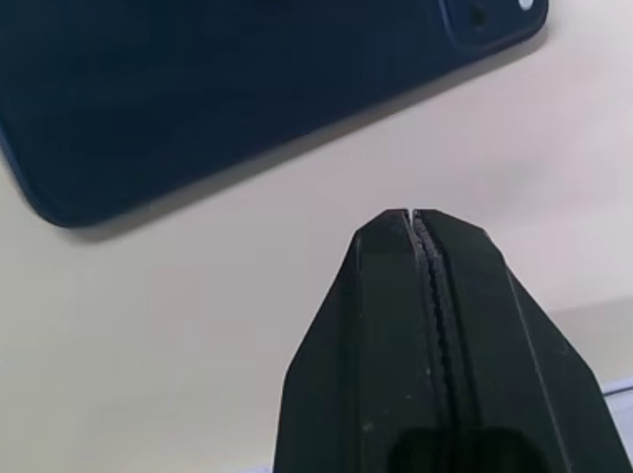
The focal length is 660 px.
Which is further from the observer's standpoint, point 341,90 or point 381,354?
point 341,90

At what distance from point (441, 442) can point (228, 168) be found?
0.11m

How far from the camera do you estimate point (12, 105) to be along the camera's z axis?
130 millimetres

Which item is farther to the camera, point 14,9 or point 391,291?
point 14,9

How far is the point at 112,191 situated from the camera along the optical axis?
0.14 m

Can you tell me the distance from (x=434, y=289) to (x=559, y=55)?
0.503ft

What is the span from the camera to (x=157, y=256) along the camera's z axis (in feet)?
0.51

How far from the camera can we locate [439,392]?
0.06 meters

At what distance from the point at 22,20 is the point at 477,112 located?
118 millimetres

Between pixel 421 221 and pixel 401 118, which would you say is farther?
pixel 401 118

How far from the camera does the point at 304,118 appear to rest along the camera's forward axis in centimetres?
16.2

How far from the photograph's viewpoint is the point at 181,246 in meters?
0.15

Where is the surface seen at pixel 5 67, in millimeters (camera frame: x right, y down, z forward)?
(-60, -33, 128)

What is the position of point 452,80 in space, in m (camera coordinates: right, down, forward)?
(0.039, -0.045, 0.185)

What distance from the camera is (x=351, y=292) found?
7.2 cm

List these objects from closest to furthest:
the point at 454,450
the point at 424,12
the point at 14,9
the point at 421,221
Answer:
the point at 454,450, the point at 421,221, the point at 14,9, the point at 424,12

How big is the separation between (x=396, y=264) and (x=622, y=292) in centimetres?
12.7

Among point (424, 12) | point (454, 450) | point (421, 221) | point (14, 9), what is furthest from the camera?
point (424, 12)

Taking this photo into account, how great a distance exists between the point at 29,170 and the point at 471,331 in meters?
0.10

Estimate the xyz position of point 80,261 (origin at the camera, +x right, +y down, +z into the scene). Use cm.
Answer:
(-5.3, 0.5, 15.2)

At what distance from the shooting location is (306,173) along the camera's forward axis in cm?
16.6

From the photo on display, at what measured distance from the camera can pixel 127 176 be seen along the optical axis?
145mm

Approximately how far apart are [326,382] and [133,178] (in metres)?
0.10
